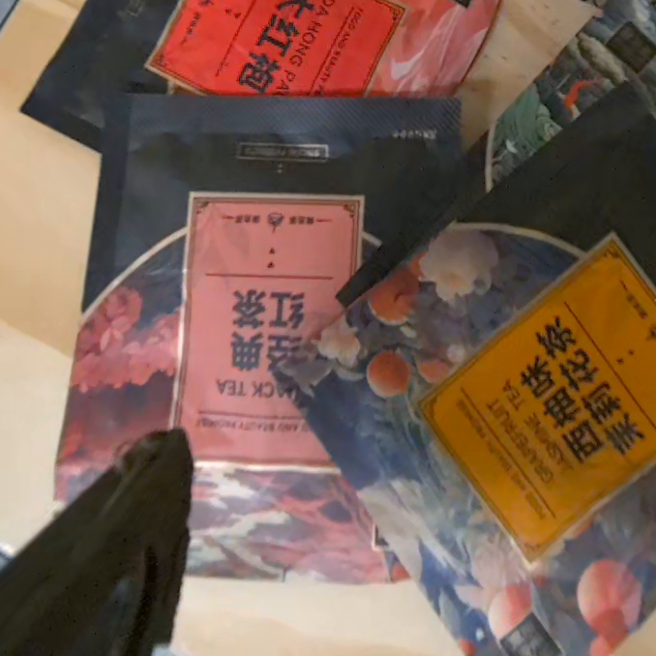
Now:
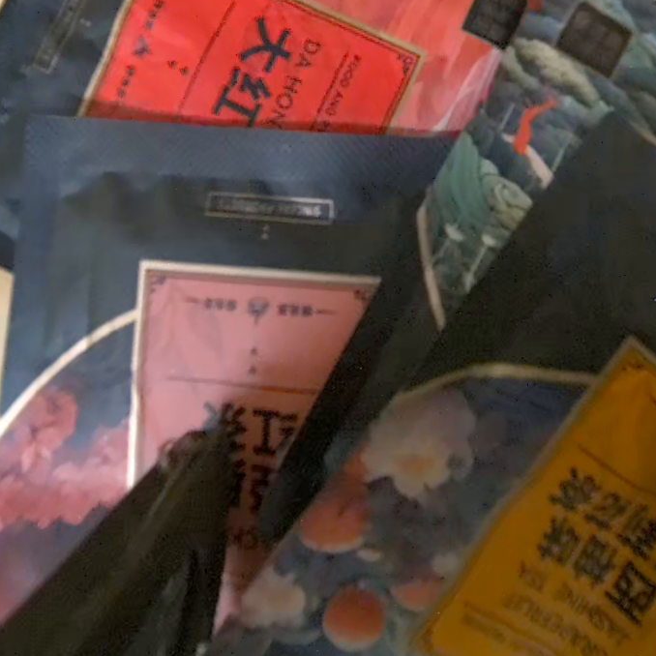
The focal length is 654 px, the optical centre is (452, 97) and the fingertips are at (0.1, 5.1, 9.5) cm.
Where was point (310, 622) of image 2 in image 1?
[358, 366]
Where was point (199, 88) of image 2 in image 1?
[247, 28]
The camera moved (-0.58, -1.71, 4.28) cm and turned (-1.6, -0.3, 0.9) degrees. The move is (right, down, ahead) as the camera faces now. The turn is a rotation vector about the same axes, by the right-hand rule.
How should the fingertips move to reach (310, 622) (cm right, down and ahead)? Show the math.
In image 1: (358, 366)
Lens distortion: small
Without the rotation = (358, 366) rotated by (1.6, 0.3, -0.9) degrees = (367, 346)
Parallax in y = 346 − 622 = -276 px
Pixels from centre = 346 − 97 = 249 px
Depth = (focal length × move down − pixels from centre × move ahead) / parallax = (654 × (-1.71) − 249 × 4.28) / (-276) = (-1118.34 − 1065.72) / (-276) = -2184.06 / (-276) = 7.9 cm
Right of the camera ≈ -1.7 cm
Down from the camera ≈ 6.0 cm
Offset = (right, down, depth) − fingertips = (-1.7, 6.0, 7.9) − (0.1, 5.1, 9.5) = (-1.8, 0.9, -1.6) cm
Between the fingers? yes
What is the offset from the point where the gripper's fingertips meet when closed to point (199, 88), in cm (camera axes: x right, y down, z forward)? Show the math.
In image 1: (247, 28)
Lens distortion: small, but non-square pixels can throw off triangulation
Depth ≈ 10.5 cm
Right of the camera = (x − centre x) × depth / focal length = (199 − 452) × 10.5 / 654 = -4.1 cm
Down from the camera = (y − centre y) × depth / focal length = (88 − 97) × 10.5 / 654 = -0.1 cm
Offset = (right, down, depth) − fingertips = (-4.1, -0.1, 10.5) − (0.1, 5.1, 9.5) = (-4.2, -5.2, 1.0) cm
Between the fingers? no
